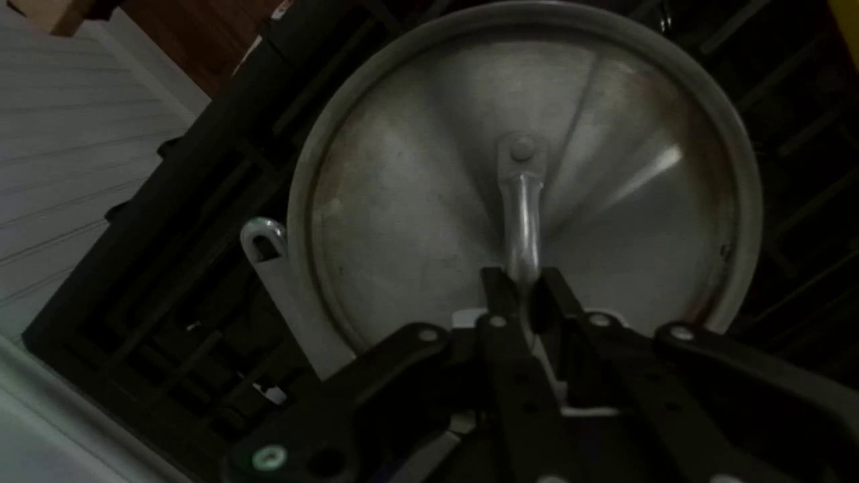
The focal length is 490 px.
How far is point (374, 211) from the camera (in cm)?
19.6
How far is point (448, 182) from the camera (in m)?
0.191
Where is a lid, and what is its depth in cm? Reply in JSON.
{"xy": [416, 202], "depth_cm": 19.3}
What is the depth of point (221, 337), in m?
0.489
